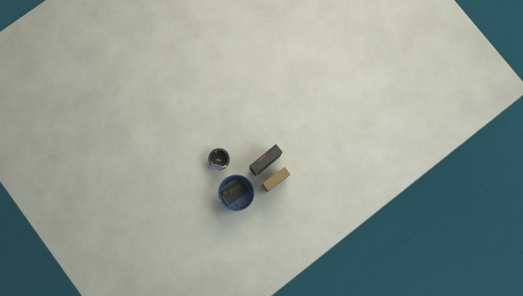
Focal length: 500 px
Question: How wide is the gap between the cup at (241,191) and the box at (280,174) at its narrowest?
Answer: 1.6 cm.

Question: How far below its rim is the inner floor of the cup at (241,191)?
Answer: 5.1 cm.

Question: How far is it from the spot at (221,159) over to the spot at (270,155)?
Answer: 12.3 cm.

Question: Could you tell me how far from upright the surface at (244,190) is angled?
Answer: 90 deg.

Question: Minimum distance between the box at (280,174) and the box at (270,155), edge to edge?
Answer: 2.0 cm.

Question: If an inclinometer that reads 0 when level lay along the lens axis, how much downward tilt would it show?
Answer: 83 deg.

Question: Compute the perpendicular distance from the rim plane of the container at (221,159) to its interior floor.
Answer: 2.8 cm.

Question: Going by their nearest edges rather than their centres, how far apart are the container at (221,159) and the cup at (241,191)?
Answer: 2.0 cm.

